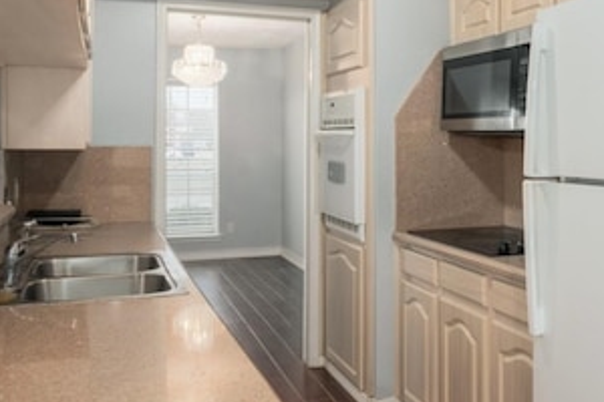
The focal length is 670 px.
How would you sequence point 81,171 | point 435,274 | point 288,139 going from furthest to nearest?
point 288,139, point 81,171, point 435,274

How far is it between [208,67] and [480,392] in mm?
4015

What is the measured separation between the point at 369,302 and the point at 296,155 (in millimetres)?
4039

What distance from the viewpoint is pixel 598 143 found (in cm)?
160

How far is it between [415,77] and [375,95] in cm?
23

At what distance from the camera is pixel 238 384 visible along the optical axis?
1200 mm

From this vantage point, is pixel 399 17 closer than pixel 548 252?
No

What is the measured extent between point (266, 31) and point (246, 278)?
7.65ft

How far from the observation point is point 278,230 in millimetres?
7512

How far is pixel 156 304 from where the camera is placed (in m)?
1.77

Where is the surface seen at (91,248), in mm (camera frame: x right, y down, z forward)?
(-800, 176, 2704)

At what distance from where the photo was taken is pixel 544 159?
70.9 inches

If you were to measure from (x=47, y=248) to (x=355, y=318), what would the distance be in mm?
1495

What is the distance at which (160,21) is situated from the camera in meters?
3.61

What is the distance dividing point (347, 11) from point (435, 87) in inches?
25.6

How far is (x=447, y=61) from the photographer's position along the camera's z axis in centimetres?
305

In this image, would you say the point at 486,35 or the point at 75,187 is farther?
the point at 75,187

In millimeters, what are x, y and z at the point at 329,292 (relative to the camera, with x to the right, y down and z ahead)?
(166, 509, 3821)

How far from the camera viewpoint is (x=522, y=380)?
222 cm

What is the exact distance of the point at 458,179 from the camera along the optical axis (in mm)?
3225

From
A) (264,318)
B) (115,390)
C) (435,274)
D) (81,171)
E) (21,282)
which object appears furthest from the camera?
(264,318)

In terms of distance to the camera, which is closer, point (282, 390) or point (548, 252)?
point (548, 252)

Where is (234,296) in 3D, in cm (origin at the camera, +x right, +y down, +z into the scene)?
(-53, 78, 568)
